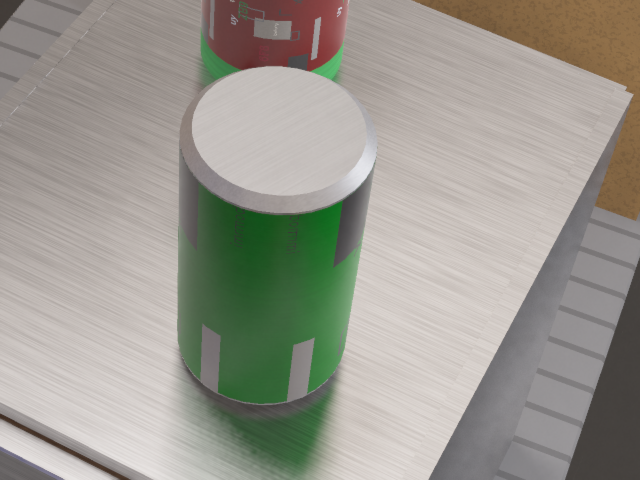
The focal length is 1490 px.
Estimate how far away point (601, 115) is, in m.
0.678
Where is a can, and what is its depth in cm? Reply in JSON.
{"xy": [270, 230], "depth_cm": 48.1}
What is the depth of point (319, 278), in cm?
50.8
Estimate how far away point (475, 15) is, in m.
0.978
